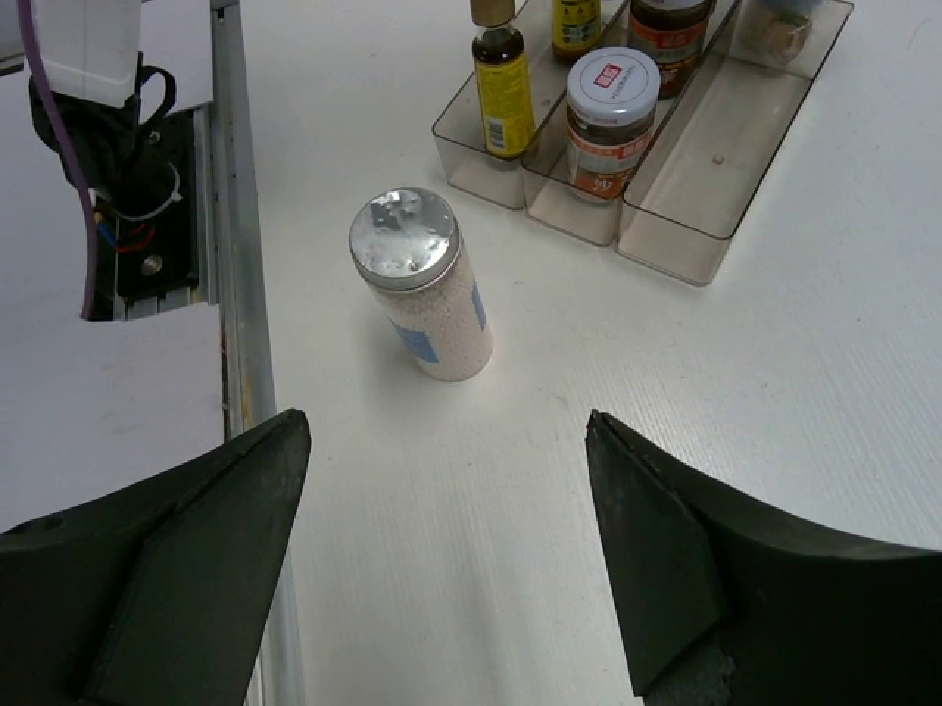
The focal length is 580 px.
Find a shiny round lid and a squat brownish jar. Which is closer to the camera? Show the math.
Shiny round lid: pixel (404, 234), depth ≈ 29.8 cm
Squat brownish jar: pixel (666, 28), depth ≈ 43.0 cm
Comparison: 29.8 < 43.0
Closer: shiny round lid
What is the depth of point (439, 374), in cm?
41.3
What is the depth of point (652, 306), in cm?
42.4
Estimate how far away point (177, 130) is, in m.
0.56
